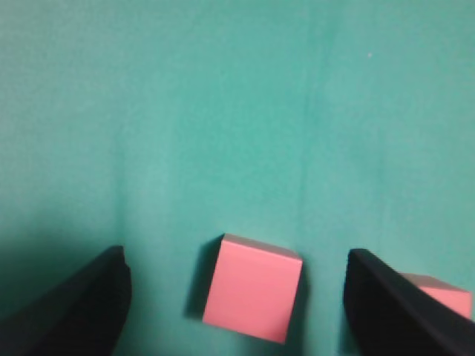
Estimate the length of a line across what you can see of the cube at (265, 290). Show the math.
Physical size ≈ 3.0 cm
Endpoints: (213, 278), (294, 298)
Size in pixels = √((294 - 213)² + (298 - 278)²) = 83 px
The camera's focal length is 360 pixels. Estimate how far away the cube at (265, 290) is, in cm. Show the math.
Distance from the camera = focal length · physical size / size in pixels = 360 · 3.0 / 83 = 13.0 cm
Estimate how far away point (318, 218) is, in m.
0.17
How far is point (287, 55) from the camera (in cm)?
18.2
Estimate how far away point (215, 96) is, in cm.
17.8
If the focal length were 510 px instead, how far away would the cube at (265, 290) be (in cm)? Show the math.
Distance from the camera = focal length · physical size / size in pixels = 510 · 3.0 / 83 = 18.4 cm
